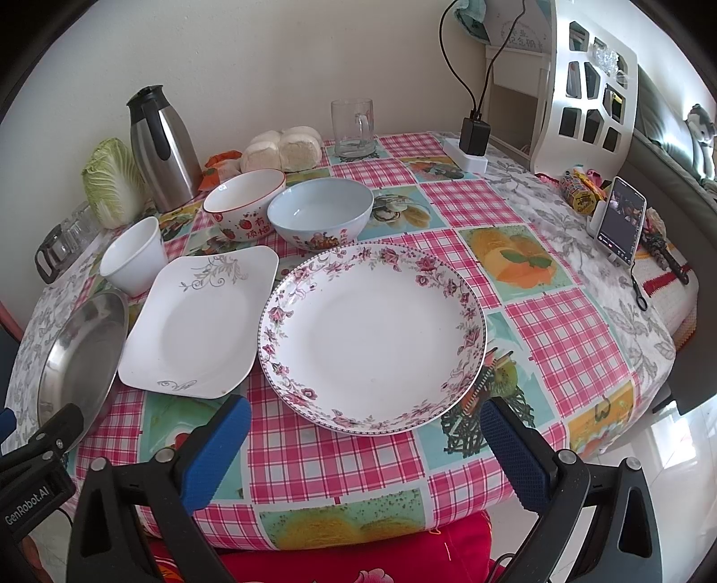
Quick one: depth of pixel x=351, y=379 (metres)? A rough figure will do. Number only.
0.21
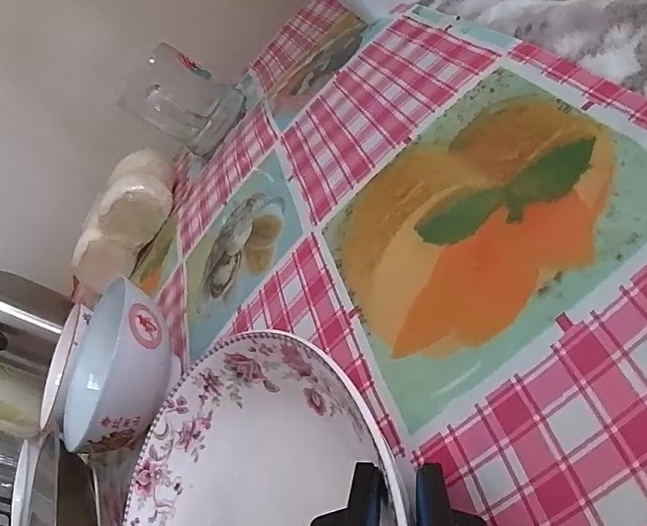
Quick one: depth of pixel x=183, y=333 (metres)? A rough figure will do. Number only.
0.30
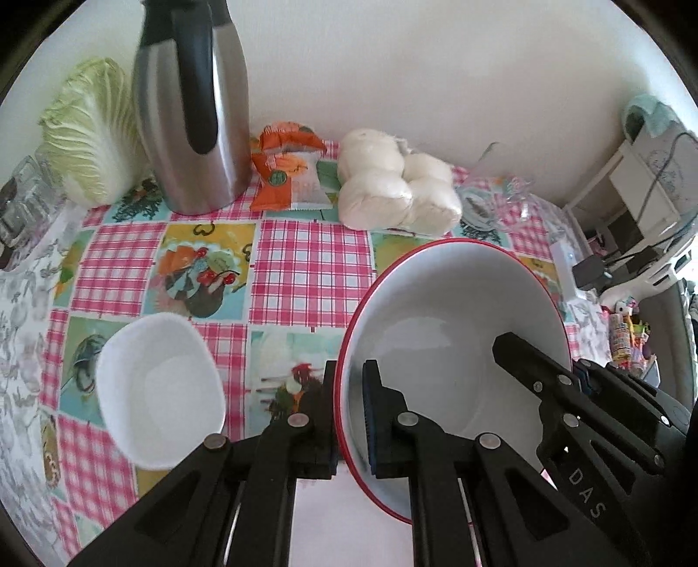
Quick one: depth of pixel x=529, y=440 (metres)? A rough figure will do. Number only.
0.10
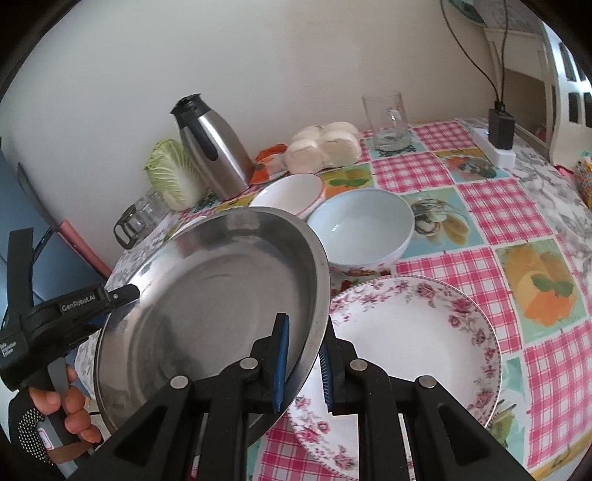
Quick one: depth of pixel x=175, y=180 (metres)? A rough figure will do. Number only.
0.50
